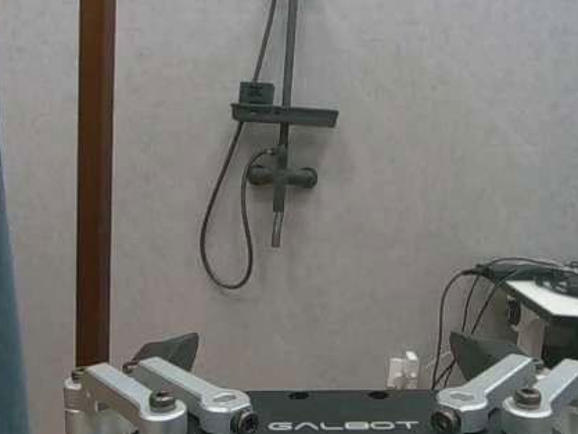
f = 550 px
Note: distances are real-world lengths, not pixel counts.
How far is pixel (477, 194) to pixel (255, 147)?
Just about 2.1 feet.
Please tell me the depth of pixel (477, 194) as seen from the camera.
5.1 feet from the camera.
Would pixel (520, 222) be more than 10 feet from the camera in this shot? Reply YES or NO.
NO
Could you tell me how far apart pixel (391, 93) and pixel (286, 99) really are?
It's about 1.0 feet.
Guess how far pixel (255, 147) is from the lens.
Looks like 5.1 feet.
